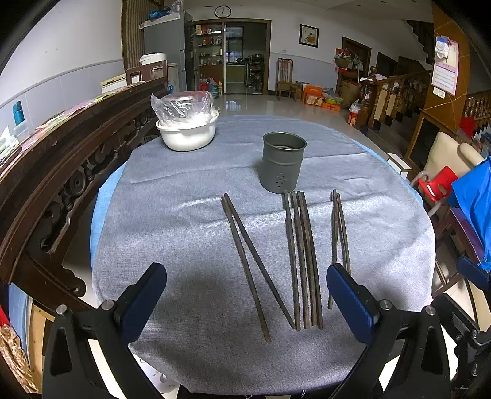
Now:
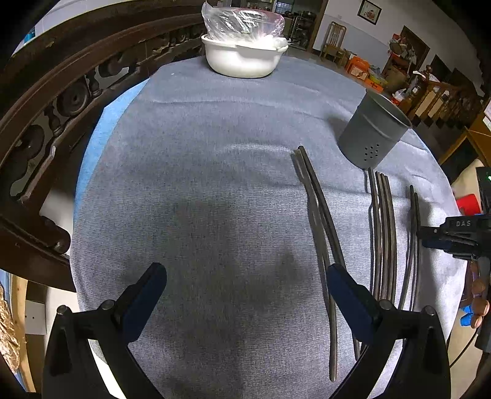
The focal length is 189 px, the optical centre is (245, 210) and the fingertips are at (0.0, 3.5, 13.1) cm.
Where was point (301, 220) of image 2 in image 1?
[227, 239]
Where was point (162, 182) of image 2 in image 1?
[144, 232]
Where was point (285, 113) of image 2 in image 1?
[220, 171]
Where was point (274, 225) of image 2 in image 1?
[209, 245]
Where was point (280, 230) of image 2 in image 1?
[214, 247]
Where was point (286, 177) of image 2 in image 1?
[216, 216]
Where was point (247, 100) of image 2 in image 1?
[193, 169]
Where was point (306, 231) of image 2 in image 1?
[231, 245]
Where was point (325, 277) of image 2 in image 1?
[249, 271]
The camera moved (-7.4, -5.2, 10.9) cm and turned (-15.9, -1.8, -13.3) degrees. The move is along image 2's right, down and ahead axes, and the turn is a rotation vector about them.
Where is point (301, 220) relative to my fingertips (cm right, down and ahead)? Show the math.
In image 1: (227, 239)
Lens distortion: small
Corrected for the turn = (227, 239) rotated by (15.9, 1.8, 13.3) degrees = (233, 182)
Parallax in x = 233 - 301 = -68 px
Pixels from centre = 233 - 245 = -12 px
Depth = (focal length * move right - pixels from centre * move ahead) / parallax = (189 * (-7.4) - (-12) * 10.9) / (-68) = (-1398.6 - (-130.8)) / (-68) = -1267.8 / (-68) = 18.6 cm
Right of the camera ~ 5.7 cm
Down from the camera ~ 1.0 cm
Offset = (right, down, depth) - fingertips = (5.7, 1.0, 18.6) - (0.0, 3.5, 13.1) = (5.7, -2.5, 5.5) cm
Between the fingers? no
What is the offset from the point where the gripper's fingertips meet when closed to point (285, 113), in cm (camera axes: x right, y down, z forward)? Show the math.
In image 1: (220, 171)
Lens distortion: too large to triangulate
Depth by eye ~ 26.8 cm
Right of the camera ~ 6.4 cm
Down from the camera ~ -15.5 cm
Offset = (right, down, depth) - fingertips = (6.4, -15.5, 26.8) - (0.0, 3.5, 13.1) = (6.4, -19.0, 13.7) cm
Between the fingers? no
